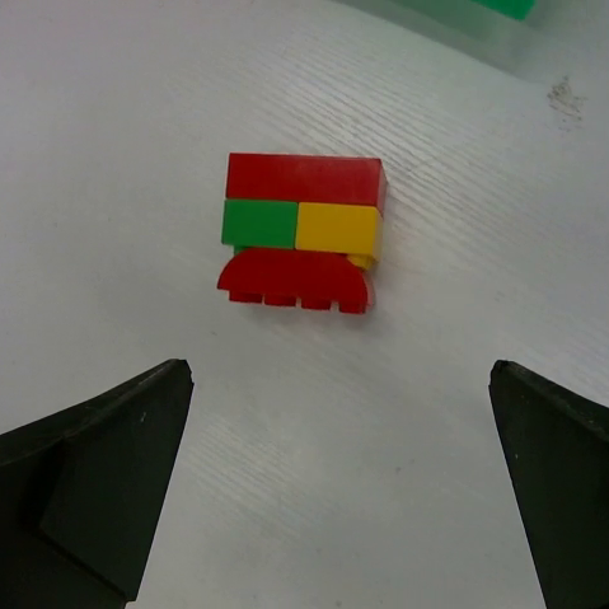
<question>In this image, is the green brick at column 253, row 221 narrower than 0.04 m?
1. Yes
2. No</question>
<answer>1. Yes</answer>
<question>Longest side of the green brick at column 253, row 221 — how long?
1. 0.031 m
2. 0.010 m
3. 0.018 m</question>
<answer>1. 0.031 m</answer>
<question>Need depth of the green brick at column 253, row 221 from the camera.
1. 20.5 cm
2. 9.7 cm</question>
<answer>1. 20.5 cm</answer>
